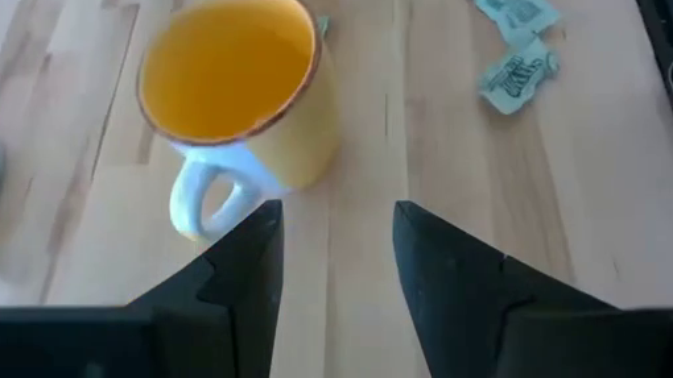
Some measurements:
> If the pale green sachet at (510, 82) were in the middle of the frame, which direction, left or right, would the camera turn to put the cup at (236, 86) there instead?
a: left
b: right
a: left
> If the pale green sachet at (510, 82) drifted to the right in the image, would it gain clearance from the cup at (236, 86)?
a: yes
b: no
a: yes
